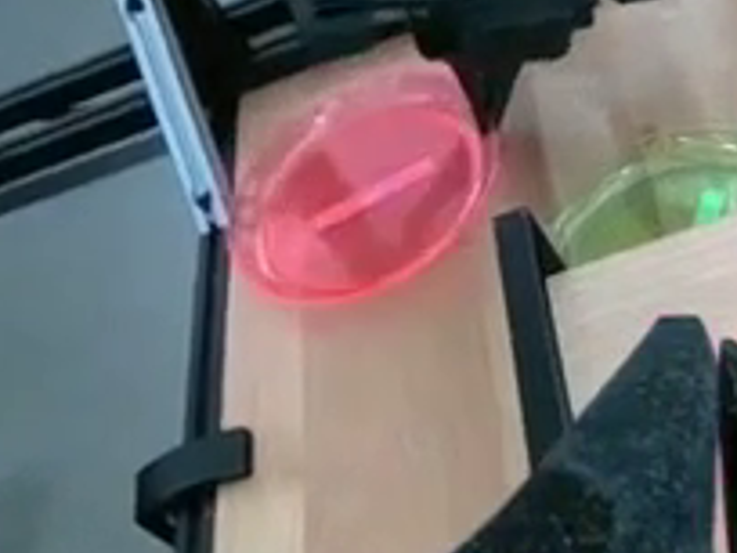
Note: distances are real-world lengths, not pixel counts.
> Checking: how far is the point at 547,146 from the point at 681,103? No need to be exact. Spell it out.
Seven centimetres.
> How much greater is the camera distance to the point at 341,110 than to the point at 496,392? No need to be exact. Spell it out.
Sixteen centimetres.
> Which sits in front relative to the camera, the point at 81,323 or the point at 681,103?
The point at 681,103.
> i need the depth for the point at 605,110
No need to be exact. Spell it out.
Fifty-nine centimetres.
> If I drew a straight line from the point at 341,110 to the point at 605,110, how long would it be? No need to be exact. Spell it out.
Sixteen centimetres.
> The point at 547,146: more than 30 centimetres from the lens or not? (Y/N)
Y.
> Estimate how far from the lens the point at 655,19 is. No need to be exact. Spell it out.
Sixty-one centimetres.
